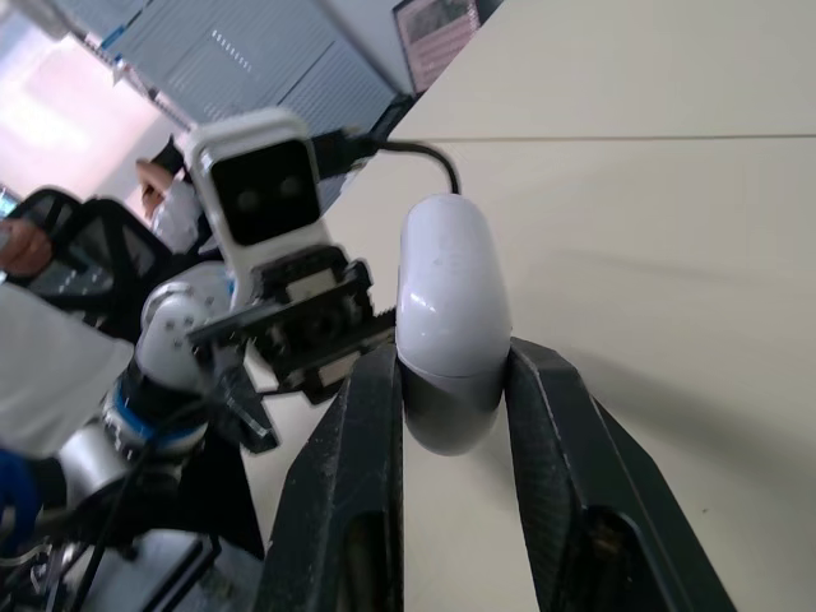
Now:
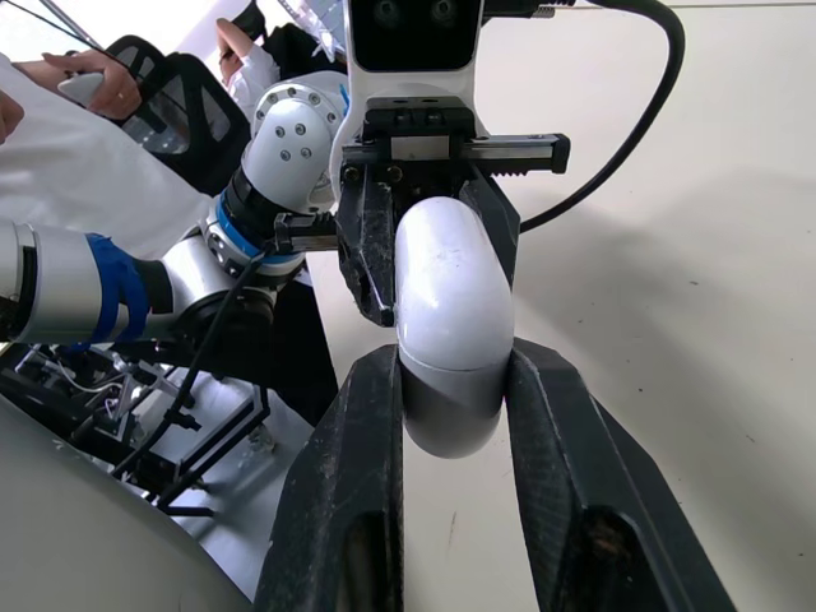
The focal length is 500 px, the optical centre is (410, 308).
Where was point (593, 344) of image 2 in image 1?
[485, 483]
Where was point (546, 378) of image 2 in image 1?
on the gripper
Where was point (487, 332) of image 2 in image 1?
moved
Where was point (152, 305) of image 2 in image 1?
[44, 501]
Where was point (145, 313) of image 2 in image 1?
[36, 511]
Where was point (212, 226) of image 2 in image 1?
[109, 412]
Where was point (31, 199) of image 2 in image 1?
out of view
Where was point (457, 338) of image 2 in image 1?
moved
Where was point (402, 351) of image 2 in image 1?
on the gripper
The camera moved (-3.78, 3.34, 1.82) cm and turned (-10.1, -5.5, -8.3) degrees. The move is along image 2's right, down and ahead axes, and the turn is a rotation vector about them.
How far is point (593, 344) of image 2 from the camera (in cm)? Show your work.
Match in image 1: (485, 483)
Lens distortion: small
With the camera's turn undone = (485, 483) rotated by (10.1, 5.5, 8.3) degrees = (511, 403)
Disparity in x = 511 - 593 = -82 px
Pixels from centre = 511 - 410 = 101 px
Depth = (focal length × move right - pixels from centre × move ahead) / disparity = (500 × (-3.78) - 101 × 1.82) / (-82) = (-1890 - 183.82) / (-82) = -2073.82 / (-82) = 25.3 cm
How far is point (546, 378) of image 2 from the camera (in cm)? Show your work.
Match in image 1: it moves with the camera, so can't triangulate
Depth by eye ≈ 7.6 cm
